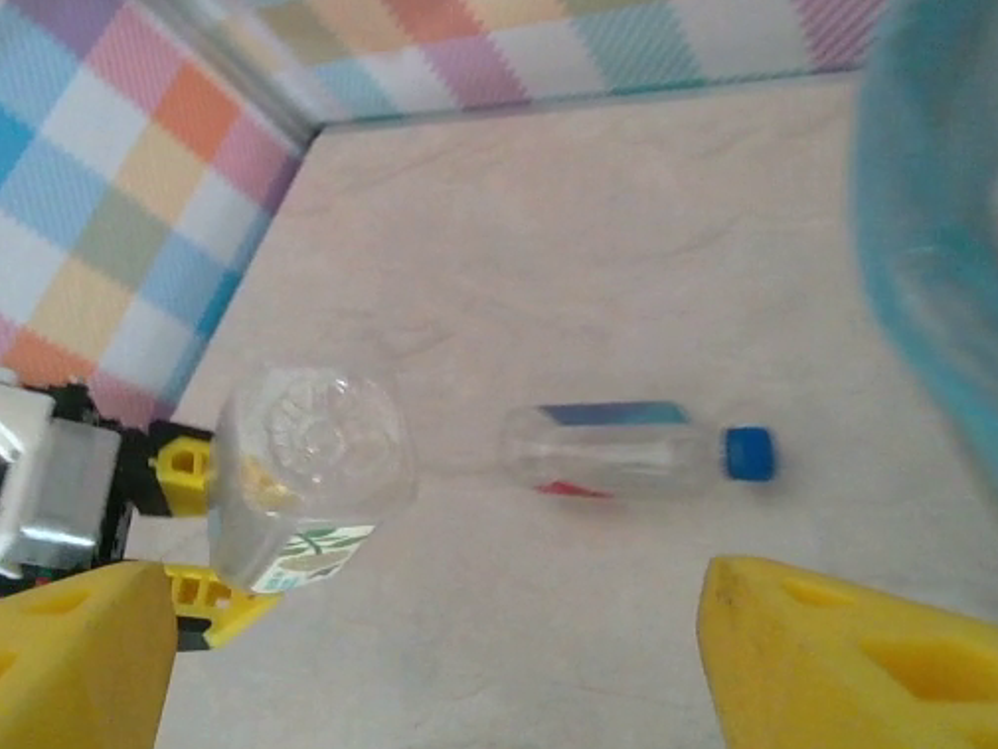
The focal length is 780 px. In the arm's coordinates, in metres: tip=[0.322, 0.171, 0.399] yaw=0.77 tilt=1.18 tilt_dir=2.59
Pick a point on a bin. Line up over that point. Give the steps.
Bin: pixel (963, 224)
Spot straight below the gripper: below the image
Error right in the image ~ 0.088 m
Error up in the image ~ 0.100 m
Image right, in the arm's axes = (cos(yaw), sin(yaw)) = (cos(0.77), sin(0.77)) = (0.718, 0.696)
Image up, in the arm's axes = (-sin(yaw), cos(yaw)) = (-0.696, 0.718)
Move = error right * image right + error up * image up = 0.088 * (0.718, 0.696) + 0.100 * (-0.696, 0.718) = (-0.006, 0.133) m
Target = tip + move = (0.322, 0.171) + (-0.006, 0.133) = (0.316, 0.304) m
Distance to move = sqrt((-0.006)**2 + 0.133**2) = 0.133 m
Lined up already (within 0.02 m)? 0.133 >= 0.02, so no
